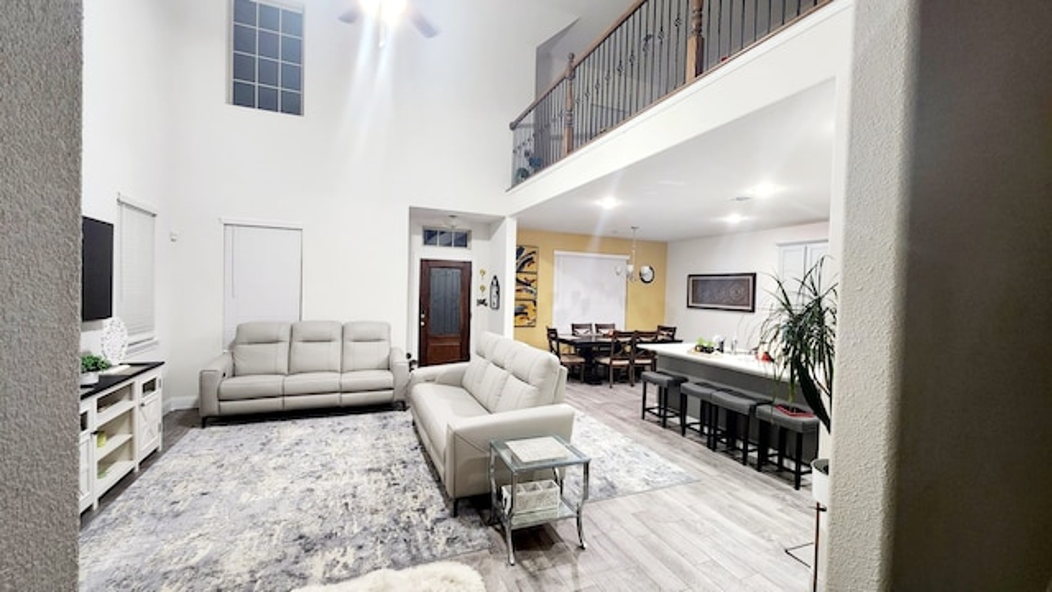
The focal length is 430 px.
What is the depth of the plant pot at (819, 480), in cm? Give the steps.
Opposite edges: (821, 458), (821, 507)
Physical size ≈ 21.6 cm
Size in pixels = 507 − 458 = 49 px
Distance from the camera = focal length × physical size ÷ size in pixels = 430 × 21.6 ÷ 49 = 189.6 cm
